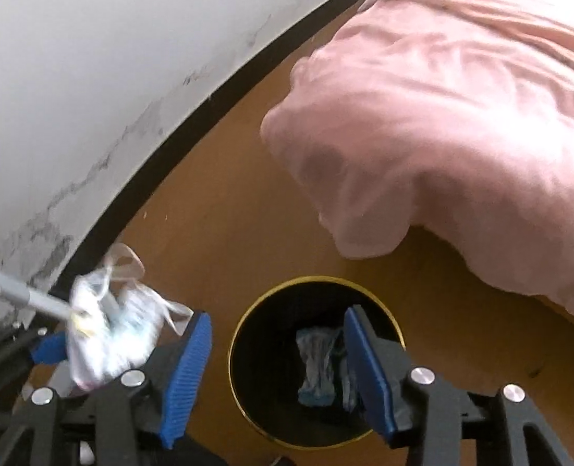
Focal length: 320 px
Q: Need depth of the bin at x=245, y=350 from the camera.
A: About 45 cm
Q: Need depth of point x=136, y=163 from the camera.
A: About 86 cm
Q: Need depth of point x=112, y=140 from the camera.
A: About 76 cm
Q: Need depth of point x=421, y=411 from the camera.
A: About 7 cm
Q: Need depth of point x=337, y=289 from the camera.
A: About 45 cm
Q: Need depth of point x=497, y=184 from the camera.
A: About 24 cm
Q: camera to point x=85, y=237 distance pls
A: About 81 cm
Q: Q: distance between the bin at x=245, y=350 and point x=112, y=140?
A: About 68 cm
